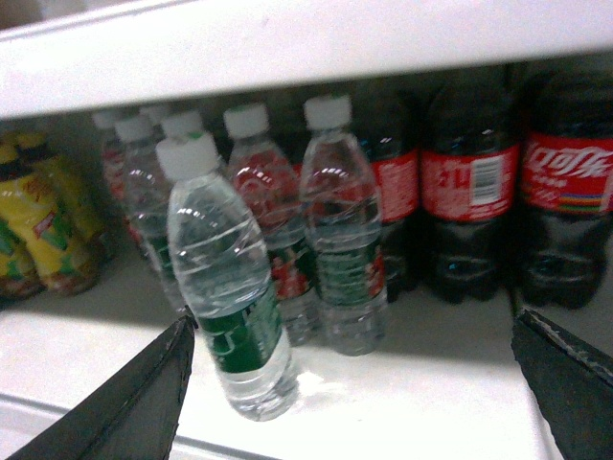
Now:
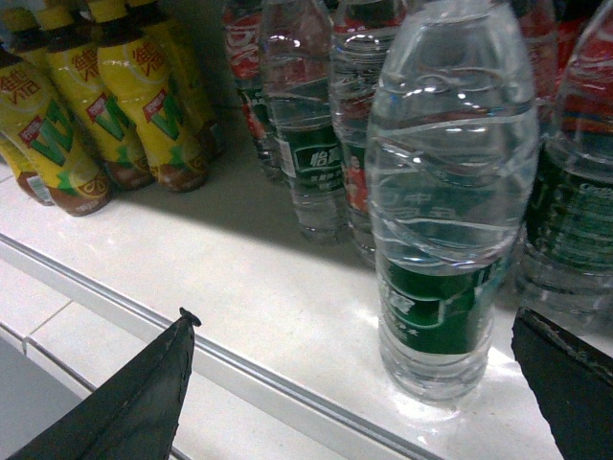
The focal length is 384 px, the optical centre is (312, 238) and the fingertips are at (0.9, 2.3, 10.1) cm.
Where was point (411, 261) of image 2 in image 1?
[209, 313]
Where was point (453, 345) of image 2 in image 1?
[249, 363]
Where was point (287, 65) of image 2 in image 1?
[142, 195]
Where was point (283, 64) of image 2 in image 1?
[139, 194]
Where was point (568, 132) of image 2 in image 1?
[309, 227]
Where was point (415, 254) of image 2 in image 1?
[211, 309]
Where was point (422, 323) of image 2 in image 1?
[224, 351]
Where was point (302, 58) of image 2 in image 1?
[150, 191]
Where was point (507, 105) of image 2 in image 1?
[234, 223]
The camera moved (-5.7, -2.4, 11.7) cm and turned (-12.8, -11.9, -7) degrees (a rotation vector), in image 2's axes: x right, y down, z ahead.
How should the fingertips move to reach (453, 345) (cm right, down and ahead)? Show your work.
In image 1: (249, 363)
Lens distortion: small
With the camera's turn undone = (249, 363) rotated by (12.8, 11.9, 7) degrees = (322, 269)
Disparity in x = 322 - 453 = -131 px
Pixels from centre = 322 - 312 = 10 px
Depth = (focal length × move right - pixels from centre × move ahead) / disparity = (384 × (-5.7) - 10 × 11.7) / (-131) = (-2188.8 - 117) / (-131) = -2305.8 / (-131) = 17.6 cm
Right of the camera = (x - centre x) × depth / focal length = (453 - 312) × 17.6 / 384 = 6.5 cm
Down from the camera = (y - centre y) × depth / focal length = (345 - 238) × 17.6 / 384 = 4.9 cm
Offset = (right, down, depth) - fingertips = (6.5, 4.9, 17.6) - (0.9, 2.3, 10.1) = (5.6, 2.6, 7.5) cm
Is that point where the fingertips would close? no
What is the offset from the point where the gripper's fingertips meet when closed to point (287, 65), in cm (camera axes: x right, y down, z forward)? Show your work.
In image 1: (142, 195)
Lens distortion: small
With the camera's turn undone = (142, 195) rotated by (12.8, 11.9, 7) degrees = (236, 94)
Disparity in x = 236 - 287 = -51 px
Pixels from centre = 236 - 312 = -76 px
Depth = (focal length × move right - pixels from centre × move ahead) / disparity = (384 × (-5.7) - (-76) × 11.7) / (-51) = (-2188.8 - (-889.2)) / (-51) = -1299.6 / (-51) = 25.5 cm
Right of the camera = (x - centre x) × depth / focal length = (287 - 312) × 25.5 / 384 = -1.7 cm
Down from the camera = (y - centre y) × depth / focal length = (65 - 238) × 25.5 / 384 = -11.5 cm
Offset = (right, down, depth) - fingertips = (-1.7, -11.5, 25.5) - (0.9, 2.3, 10.1) = (-2.6, -13.8, 15.4) cm
Is that point where the fingertips would close? no
